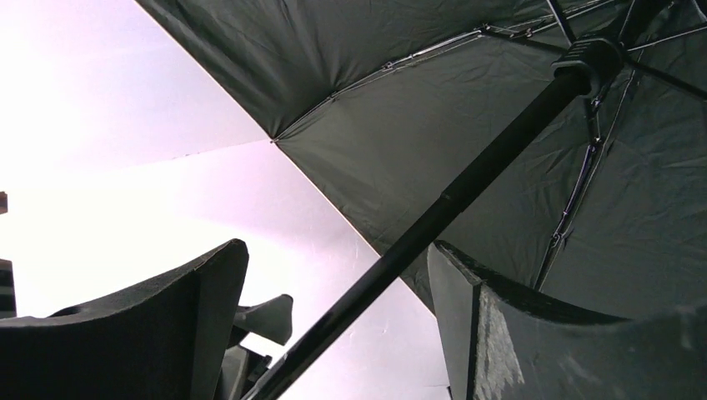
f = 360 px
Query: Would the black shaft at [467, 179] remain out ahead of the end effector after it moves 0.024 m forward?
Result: No
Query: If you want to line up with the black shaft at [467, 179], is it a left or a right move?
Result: right
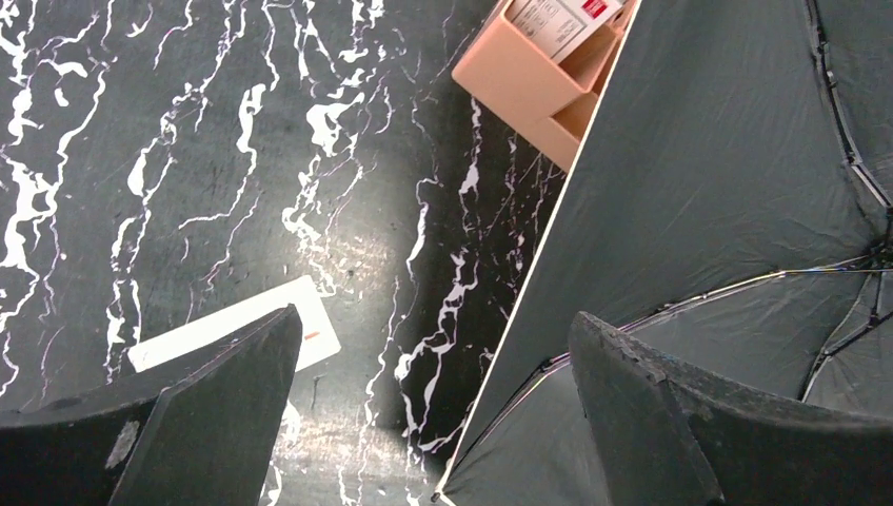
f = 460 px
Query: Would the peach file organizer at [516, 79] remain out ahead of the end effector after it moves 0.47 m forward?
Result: No
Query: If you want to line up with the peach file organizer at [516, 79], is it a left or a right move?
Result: right
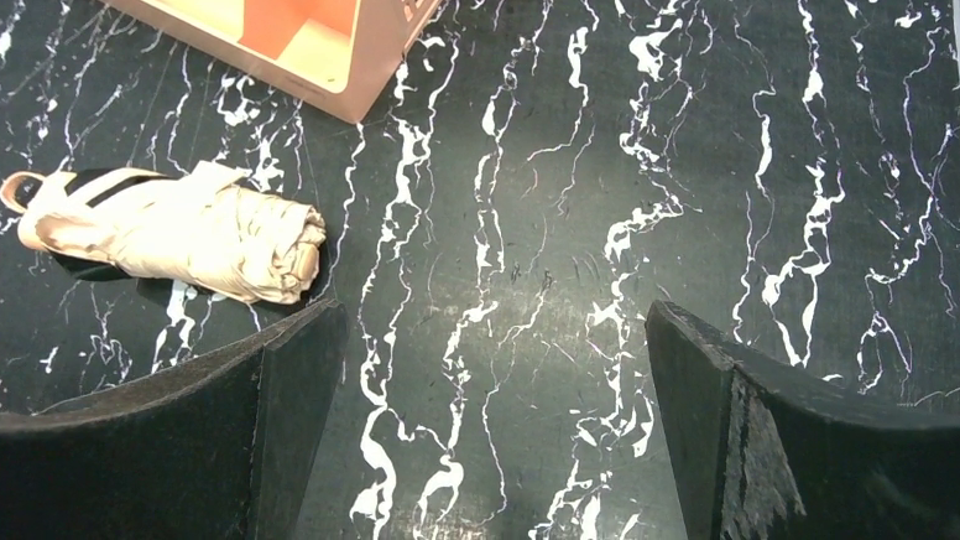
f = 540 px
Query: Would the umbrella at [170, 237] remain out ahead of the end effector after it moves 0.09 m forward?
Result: Yes
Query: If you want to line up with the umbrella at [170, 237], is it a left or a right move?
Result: left
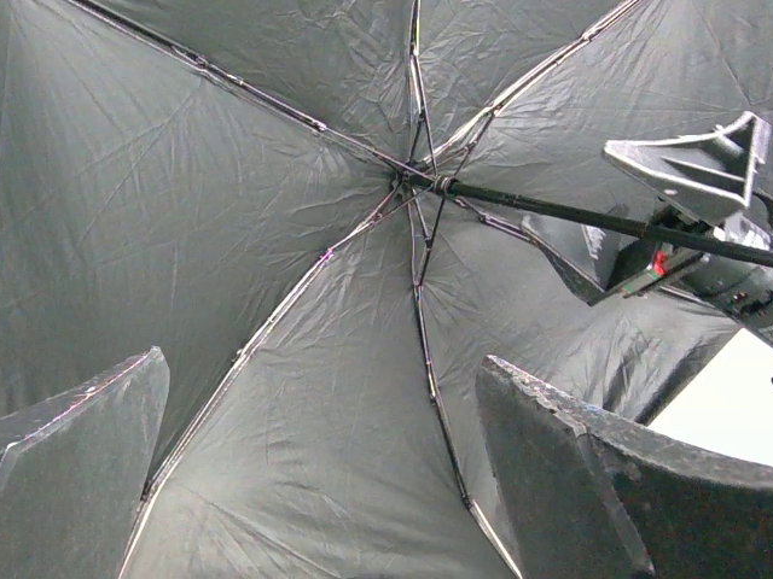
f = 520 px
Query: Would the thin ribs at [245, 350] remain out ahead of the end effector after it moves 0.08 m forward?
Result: Yes
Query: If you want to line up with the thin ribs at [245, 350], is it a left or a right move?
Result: left
